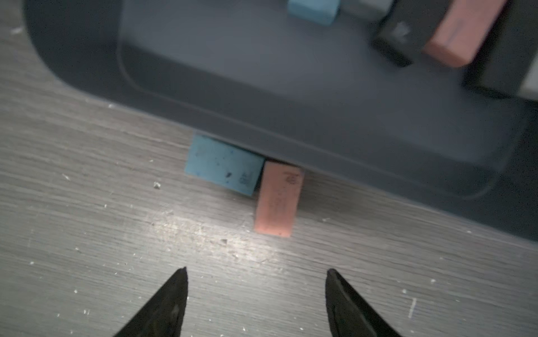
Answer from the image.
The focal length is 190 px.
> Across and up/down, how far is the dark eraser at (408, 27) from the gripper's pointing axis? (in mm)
Right: 76 millimetres; up: 106 millimetres
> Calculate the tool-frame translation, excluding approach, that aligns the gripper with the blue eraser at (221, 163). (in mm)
Left: 24 millimetres; up: 40 millimetres
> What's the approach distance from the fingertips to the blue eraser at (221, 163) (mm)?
40 millimetres
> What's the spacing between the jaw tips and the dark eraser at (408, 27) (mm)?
142 millimetres
